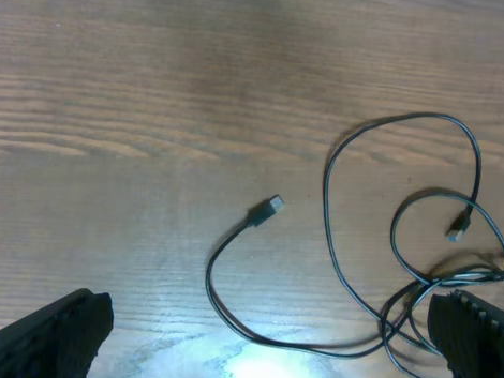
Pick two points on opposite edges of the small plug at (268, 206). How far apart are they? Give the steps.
Real size ≈ 4.1 cm
Edges: (249, 221), (280, 198)
Size in pixels = √((280 - 249)² + (221 - 198)²) = 39 px
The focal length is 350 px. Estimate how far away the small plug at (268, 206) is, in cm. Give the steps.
Depth = focal length × real size / size in pixels = 350 × 4.1 / 39 = 36.8 cm
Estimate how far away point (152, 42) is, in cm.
37.0
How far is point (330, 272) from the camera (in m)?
0.381
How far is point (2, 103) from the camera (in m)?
0.346
